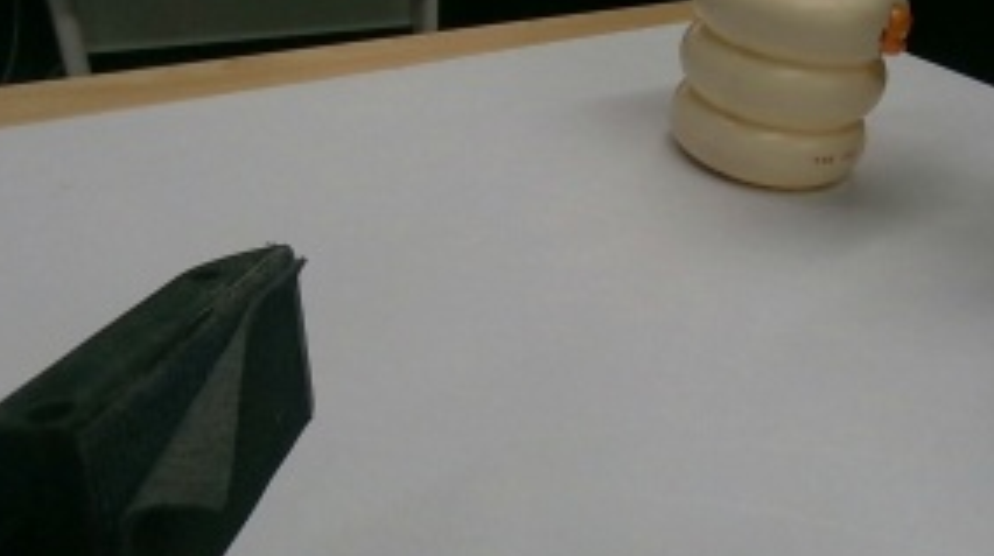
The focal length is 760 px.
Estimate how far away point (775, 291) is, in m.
0.308
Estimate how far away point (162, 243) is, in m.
0.282
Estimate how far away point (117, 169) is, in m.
0.321
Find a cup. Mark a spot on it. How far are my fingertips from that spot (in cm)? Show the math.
Where the fingertips would meet: at (657, 292), depth ~ 11.4 cm
Cup: at (796, 33), depth ~ 33.0 cm
Ahead = object depth - fingertip depth = 33.0 - 11.4 = 21.6 cm
Right of the fingertips ~ 7.9 cm
Down from the fingertips ~ -9.8 cm
Distance = sqrt(ahead**2 + right**2 + down**2) = sqrt(21.6**2 + 7.9**2 + (-9.8)**2) = 25.0 cm
